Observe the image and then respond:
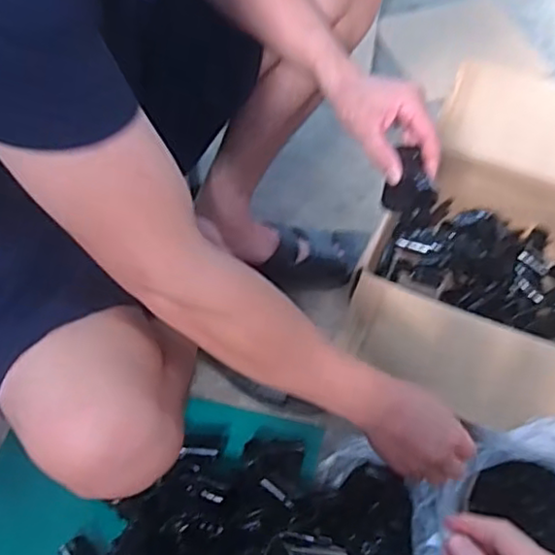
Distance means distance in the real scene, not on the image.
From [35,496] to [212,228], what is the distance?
0.409 metres

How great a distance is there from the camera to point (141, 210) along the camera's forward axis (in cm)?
49.0

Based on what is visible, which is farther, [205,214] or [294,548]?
[205,214]

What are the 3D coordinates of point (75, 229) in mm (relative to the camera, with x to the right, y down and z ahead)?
(-150, -34, 503)

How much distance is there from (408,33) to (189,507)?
1.007 m

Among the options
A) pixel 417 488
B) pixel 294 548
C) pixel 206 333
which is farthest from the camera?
pixel 417 488

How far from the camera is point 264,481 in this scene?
77.7 centimetres

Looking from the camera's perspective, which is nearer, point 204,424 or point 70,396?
point 70,396

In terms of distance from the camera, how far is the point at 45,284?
565 mm

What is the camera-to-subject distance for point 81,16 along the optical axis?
456 mm

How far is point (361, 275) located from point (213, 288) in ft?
1.227

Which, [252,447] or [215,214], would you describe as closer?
[252,447]

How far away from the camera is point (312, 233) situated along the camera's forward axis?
3.303 ft

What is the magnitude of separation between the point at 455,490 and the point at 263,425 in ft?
0.894

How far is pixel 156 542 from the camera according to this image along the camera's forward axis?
714mm

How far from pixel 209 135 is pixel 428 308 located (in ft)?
1.281

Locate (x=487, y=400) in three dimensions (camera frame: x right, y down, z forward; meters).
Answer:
(0.259, 0.152, 0.769)

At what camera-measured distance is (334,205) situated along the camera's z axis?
113.4cm

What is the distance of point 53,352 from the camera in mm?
518

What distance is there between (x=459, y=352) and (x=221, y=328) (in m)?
0.364

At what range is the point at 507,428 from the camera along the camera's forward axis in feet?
2.491

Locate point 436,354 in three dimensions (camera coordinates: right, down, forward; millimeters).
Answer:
(197, 97, 782)

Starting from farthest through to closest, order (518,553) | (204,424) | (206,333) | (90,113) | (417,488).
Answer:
(204,424) > (417,488) > (206,333) > (90,113) > (518,553)
